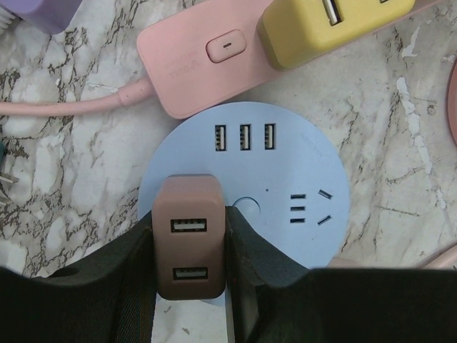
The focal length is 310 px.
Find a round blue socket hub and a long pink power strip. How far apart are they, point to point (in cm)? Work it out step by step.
Round blue socket hub: pixel (246, 142), depth ≈ 15.0 cm
Long pink power strip: pixel (200, 71), depth ≈ 14.2 cm
Difference across the image ≈ 3.9 cm
Depth difference = 15.0 − 14.2 = 0.8 cm
Straight-line distance = √(difference across the image² + depth difference²) = √(3.9² + 0.8²) = 4.0 cm
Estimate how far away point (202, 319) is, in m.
0.20
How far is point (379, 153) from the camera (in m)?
0.19
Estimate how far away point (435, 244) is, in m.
0.20
